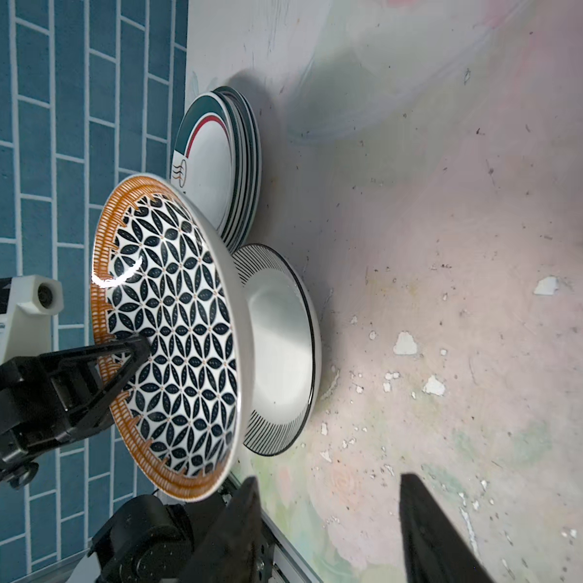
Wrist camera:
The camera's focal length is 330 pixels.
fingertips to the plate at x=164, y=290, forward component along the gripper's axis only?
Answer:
About 18.0 cm.
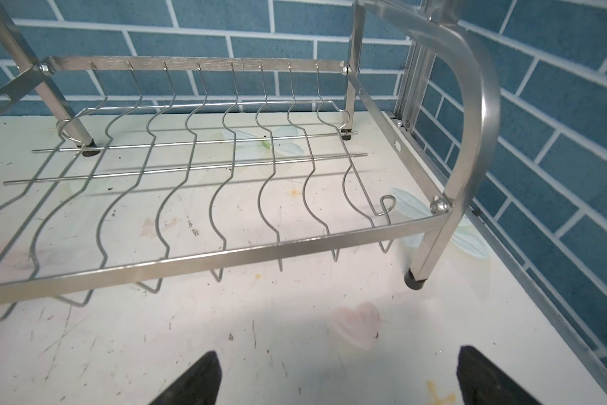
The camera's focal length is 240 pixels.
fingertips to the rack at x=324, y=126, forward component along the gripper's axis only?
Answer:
About 34.0 cm.
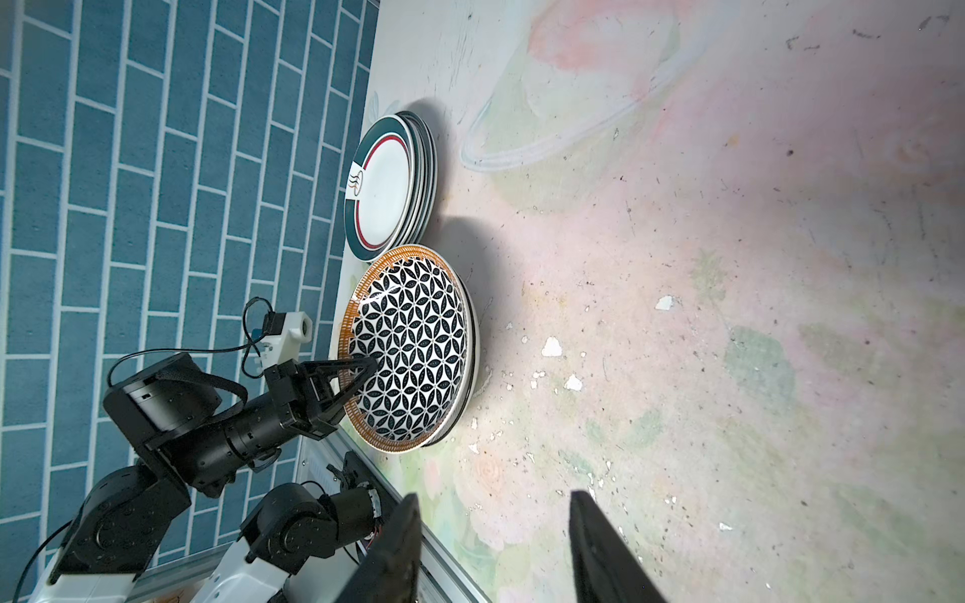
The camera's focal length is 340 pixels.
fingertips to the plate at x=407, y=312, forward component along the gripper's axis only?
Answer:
About 29.6 cm.
